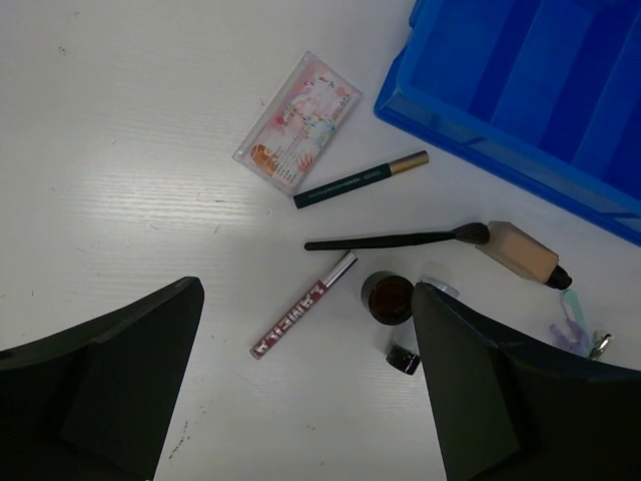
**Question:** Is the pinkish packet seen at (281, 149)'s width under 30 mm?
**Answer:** no

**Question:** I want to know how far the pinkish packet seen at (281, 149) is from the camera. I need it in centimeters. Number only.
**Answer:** 34.5

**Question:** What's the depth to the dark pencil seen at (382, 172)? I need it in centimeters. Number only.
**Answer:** 36.0

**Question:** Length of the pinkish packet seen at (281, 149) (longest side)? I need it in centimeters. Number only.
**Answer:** 11.4

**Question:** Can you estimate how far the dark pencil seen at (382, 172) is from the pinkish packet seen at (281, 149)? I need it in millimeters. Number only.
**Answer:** 93

